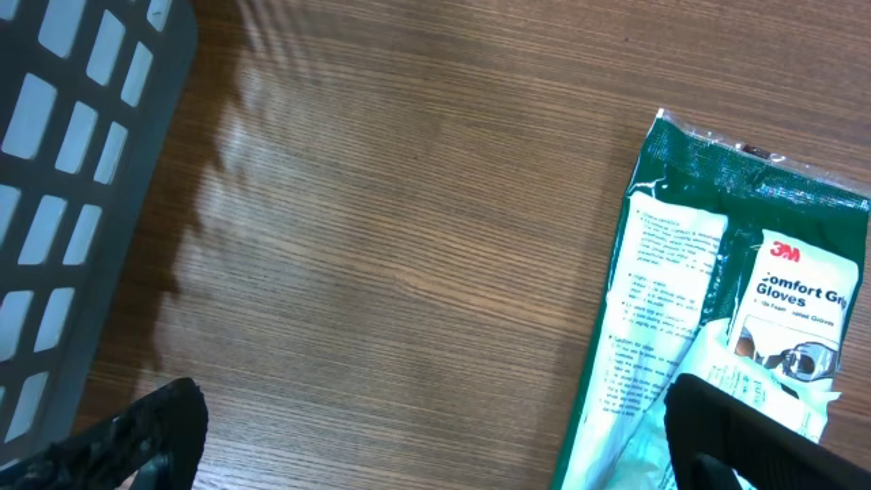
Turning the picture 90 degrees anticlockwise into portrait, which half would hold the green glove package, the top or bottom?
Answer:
top
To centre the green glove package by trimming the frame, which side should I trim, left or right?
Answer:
left
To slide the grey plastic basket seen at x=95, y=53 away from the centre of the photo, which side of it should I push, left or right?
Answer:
right
